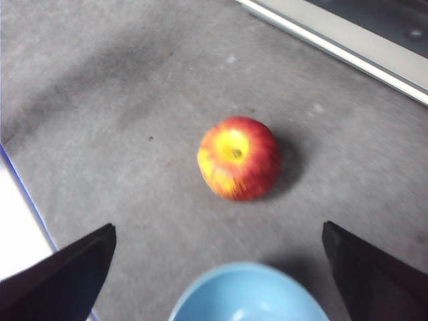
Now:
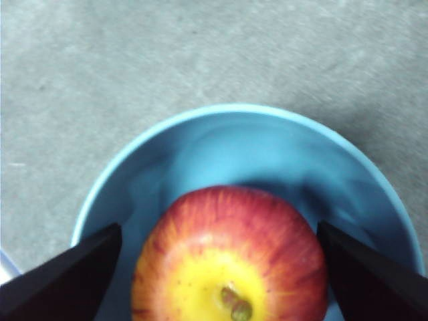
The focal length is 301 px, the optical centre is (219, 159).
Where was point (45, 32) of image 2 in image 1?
[149, 192]
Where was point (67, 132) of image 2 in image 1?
[155, 255]
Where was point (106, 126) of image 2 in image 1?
[178, 254]
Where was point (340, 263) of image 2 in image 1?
on the gripper
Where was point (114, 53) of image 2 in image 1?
[187, 208]
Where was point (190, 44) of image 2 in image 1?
[232, 208]
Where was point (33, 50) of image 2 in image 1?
[141, 202]
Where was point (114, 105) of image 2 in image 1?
[184, 241]
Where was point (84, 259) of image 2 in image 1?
on the gripper
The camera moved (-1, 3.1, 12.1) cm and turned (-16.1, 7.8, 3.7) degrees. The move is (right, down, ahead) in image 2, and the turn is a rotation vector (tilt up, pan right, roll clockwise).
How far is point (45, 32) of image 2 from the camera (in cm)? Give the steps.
Same point in image 1: (149, 192)
Lens distortion: small
Without the rotation = (149, 192) rotated by (16.1, -7.8, -3.7) degrees = (103, 112)
Disparity in y = 112 - 32 = 80 px
Pixels from centre = 112 - 159 = -47 px
Depth = (focal length × move down - pixels from centre × move ahead) / disparity = (301 × 3.1 - (-47) × 12.1) / 80 = (933.1 - (-568.7)) / 80 = 1501.8 / 80 = 18.8 cm
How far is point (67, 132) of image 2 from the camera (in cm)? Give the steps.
Same point in image 1: (155, 255)
Lens distortion: small
Without the rotation = (155, 255) rotated by (16.1, -7.8, -3.7) degrees = (118, 174)
Disparity in x = 118 - 67 = 51 px
Pixels from centre = 118 - 219 = -101 px
Depth = (focal length × move right - pixels from centre × move ahead) / disparity = (301 × (-1) - (-101) × 12.1) / 51 = (-301 - (-1222.1)) / 51 = 921.1 / 51 = 18.1 cm
